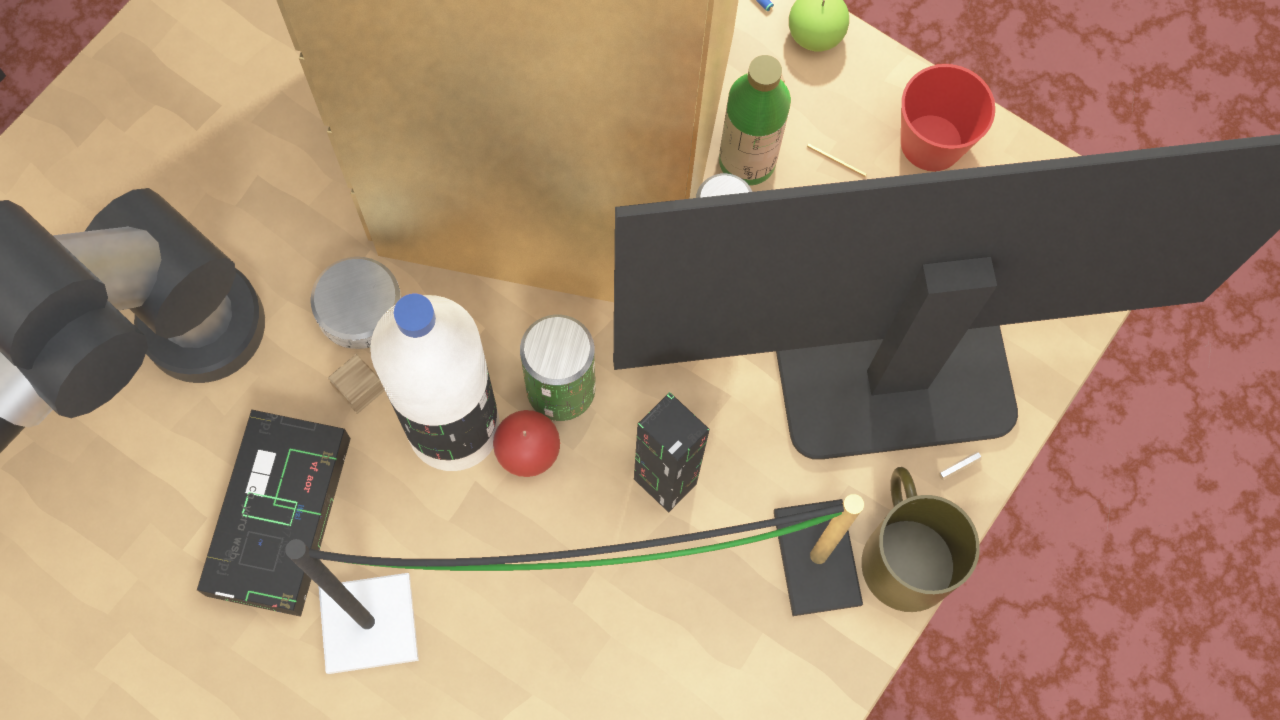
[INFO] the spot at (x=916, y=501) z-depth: 1.3 meters
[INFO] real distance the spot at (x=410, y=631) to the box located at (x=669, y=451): 0.3 meters
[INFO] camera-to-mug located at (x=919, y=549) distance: 1.4 meters
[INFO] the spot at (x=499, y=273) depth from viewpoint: 1.5 meters
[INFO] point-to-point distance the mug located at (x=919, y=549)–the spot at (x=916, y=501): 0.1 meters
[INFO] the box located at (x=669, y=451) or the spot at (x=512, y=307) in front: the box located at (x=669, y=451)
